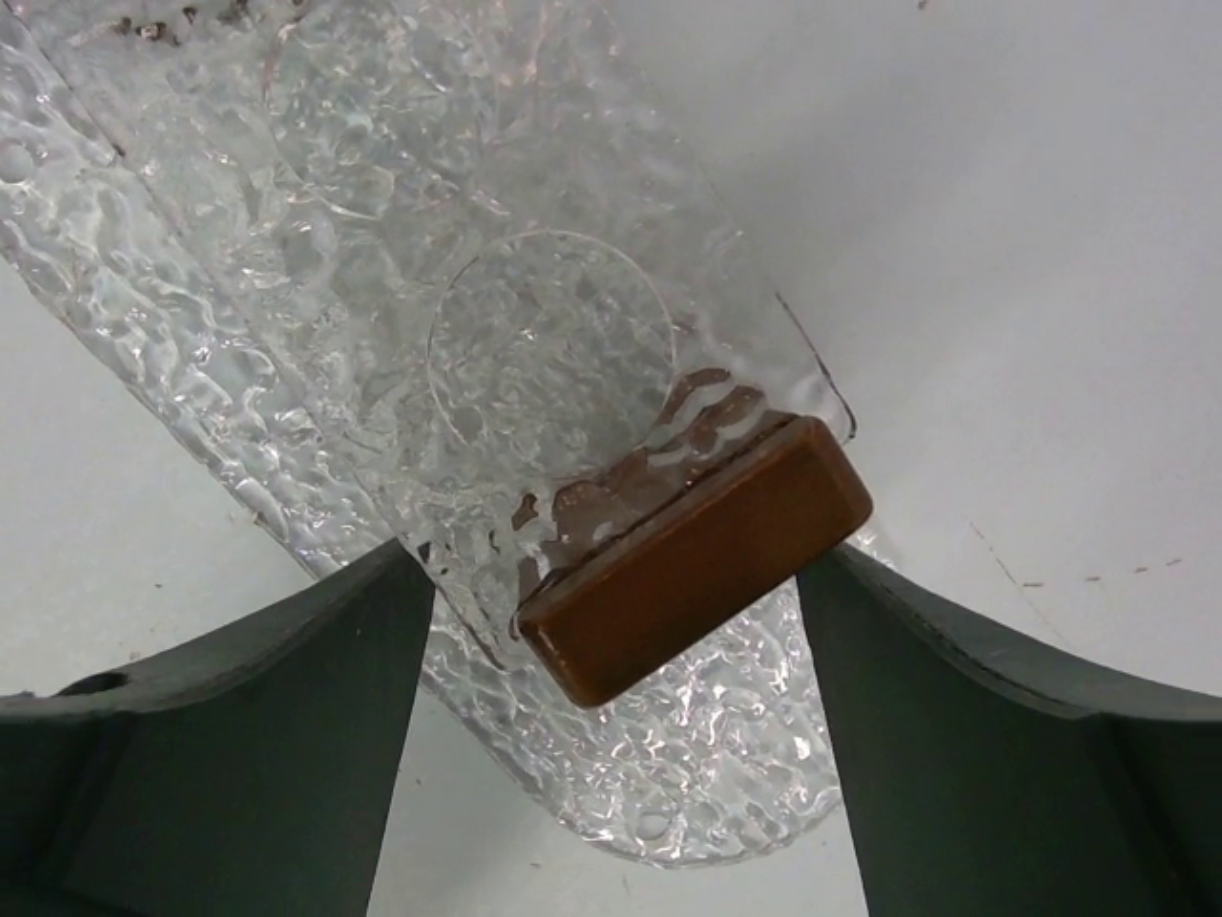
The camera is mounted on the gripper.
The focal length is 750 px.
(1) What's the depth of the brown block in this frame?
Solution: 11.8 cm.
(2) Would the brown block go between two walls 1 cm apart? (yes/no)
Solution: No.
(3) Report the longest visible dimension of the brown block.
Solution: 5.8 cm.
